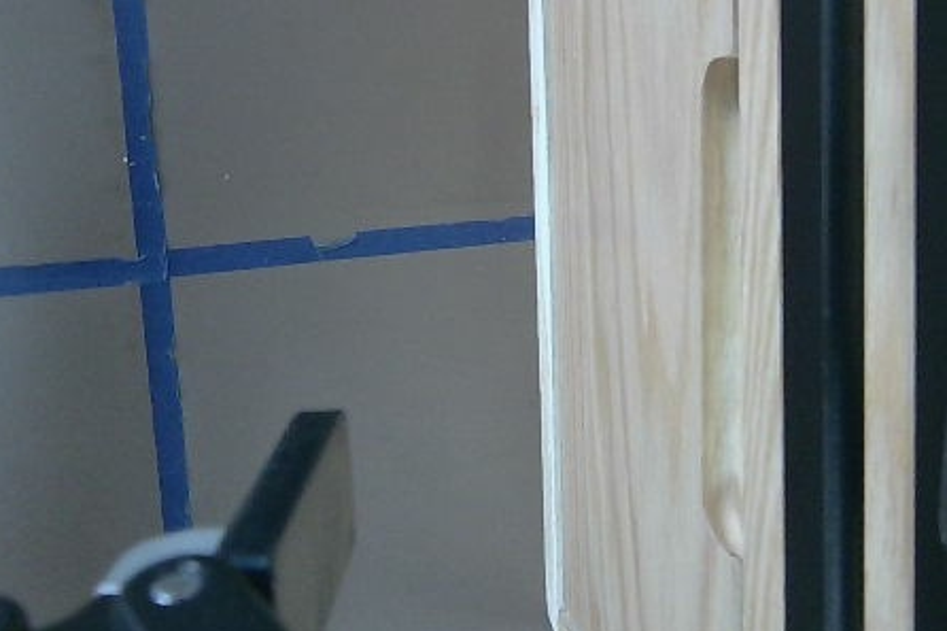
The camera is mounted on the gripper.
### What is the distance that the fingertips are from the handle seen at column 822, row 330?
3.8 centimetres

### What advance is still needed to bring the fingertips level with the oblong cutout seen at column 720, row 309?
9.2 centimetres

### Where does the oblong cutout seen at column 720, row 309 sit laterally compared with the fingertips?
2.3 centimetres right

